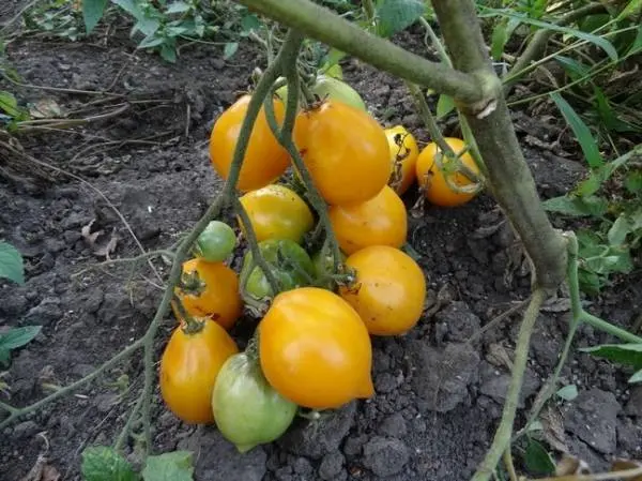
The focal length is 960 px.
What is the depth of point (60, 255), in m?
0.710
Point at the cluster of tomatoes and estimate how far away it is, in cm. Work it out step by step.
Pixel: (305, 280)
Endpoints: (225, 434), (372, 119)
Span in pixels = √((372 - 225)² + (434 - 119)²) = 348 px
Actual span ≈ 20.0 cm
Depth = focal length · actual span / span in pixels = 960 · 20.0 / 348 = 55.2 cm
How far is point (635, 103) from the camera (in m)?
0.732
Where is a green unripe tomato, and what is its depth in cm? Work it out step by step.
Pixel: (248, 405)
Endpoints: (227, 360), (268, 441)
Span in pixels = √((268 - 227)² + (441 - 360)²) = 91 px
Actual span ≈ 5.0 cm
Depth = focal length · actual span / span in pixels = 960 · 5.0 / 91 = 52.7 cm
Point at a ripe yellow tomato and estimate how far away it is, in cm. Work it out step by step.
Pixel: (316, 349)
Endpoints: (277, 296), (351, 400)
Span in pixels = √((351 - 277)² + (400 - 296)²) = 128 px
Actual span ≈ 6.8 cm
Depth = focal length · actual span / span in pixels = 960 · 6.8 / 128 = 51.0 cm
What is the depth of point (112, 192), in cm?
75.4
